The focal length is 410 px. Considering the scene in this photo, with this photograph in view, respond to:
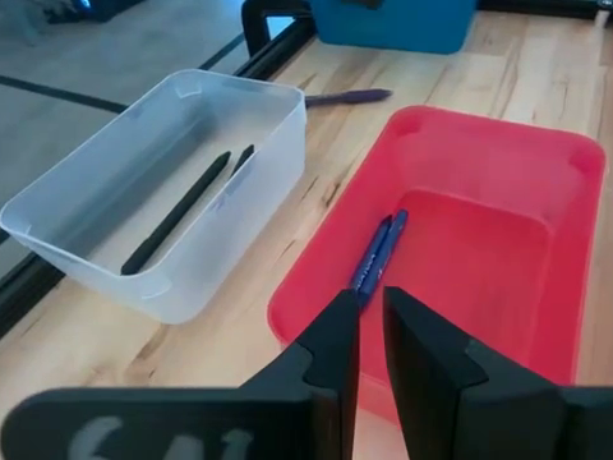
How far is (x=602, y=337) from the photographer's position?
0.222m

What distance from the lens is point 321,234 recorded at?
216 millimetres

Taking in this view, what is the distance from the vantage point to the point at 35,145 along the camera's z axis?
199.8 cm

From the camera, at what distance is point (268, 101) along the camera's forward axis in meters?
0.333

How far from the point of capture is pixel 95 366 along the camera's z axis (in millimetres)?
256

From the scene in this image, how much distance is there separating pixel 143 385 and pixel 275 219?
0.464 feet

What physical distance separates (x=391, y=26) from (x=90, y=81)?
237.1cm

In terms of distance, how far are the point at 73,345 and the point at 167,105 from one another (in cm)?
19.8

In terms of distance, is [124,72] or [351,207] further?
[124,72]

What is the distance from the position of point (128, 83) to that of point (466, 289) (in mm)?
2412

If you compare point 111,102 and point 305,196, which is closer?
point 305,196

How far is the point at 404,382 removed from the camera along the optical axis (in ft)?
0.271

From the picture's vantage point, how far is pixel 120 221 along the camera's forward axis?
329 mm

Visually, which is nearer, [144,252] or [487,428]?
[487,428]

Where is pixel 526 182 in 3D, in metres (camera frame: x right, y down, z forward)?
(0.148, -0.032, 0.268)

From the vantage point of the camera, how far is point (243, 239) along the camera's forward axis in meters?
0.289

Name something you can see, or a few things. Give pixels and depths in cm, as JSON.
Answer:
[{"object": "blue pen", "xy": [382, 253], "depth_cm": 27.2}]

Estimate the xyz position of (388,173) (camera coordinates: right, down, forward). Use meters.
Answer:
(0.057, -0.039, 0.282)
